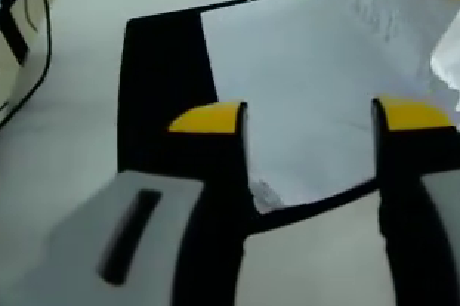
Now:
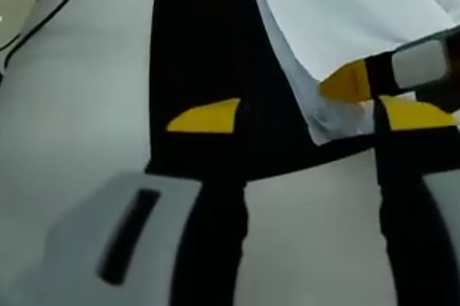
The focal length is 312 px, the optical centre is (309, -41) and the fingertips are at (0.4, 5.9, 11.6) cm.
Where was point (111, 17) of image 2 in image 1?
[84, 91]
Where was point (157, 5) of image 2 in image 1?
[123, 79]
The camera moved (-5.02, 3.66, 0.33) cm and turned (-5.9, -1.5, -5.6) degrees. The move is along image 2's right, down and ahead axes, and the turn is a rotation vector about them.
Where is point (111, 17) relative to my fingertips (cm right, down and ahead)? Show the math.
Same point in image 1: (84, 91)
Lens distortion: too large to triangulate
Depth by eye ≈ 27.7 cm
Right of the camera ≈ -20.8 cm
Down from the camera ≈ 6.0 cm
Offset = (right, down, depth) − fingertips = (-20.8, 6.0, 27.7) − (0.4, 5.9, 11.6) = (-21.2, 0.1, 16.1) cm
Between the fingers? no
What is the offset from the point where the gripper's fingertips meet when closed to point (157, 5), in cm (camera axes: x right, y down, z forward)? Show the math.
Same point in image 1: (123, 79)
Lens distortion: too large to triangulate
Depth by eye ≈ 30.3 cm
Right of the camera ≈ -16.2 cm
Down from the camera ≈ 4.9 cm
Offset = (right, down, depth) − fingertips = (-16.2, 4.9, 30.3) − (0.4, 5.9, 11.6) = (-16.6, -1.0, 18.7) cm
Between the fingers? no
